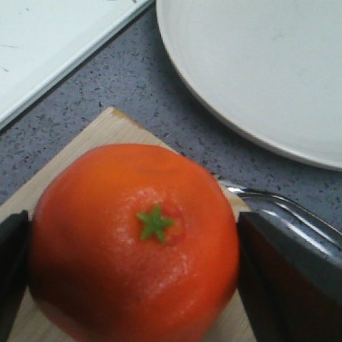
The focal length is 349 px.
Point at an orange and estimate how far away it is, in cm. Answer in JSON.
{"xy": [134, 239], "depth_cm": 8.9}
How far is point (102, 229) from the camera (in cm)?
9.0
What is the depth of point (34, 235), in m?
0.102
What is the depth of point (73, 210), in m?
0.094
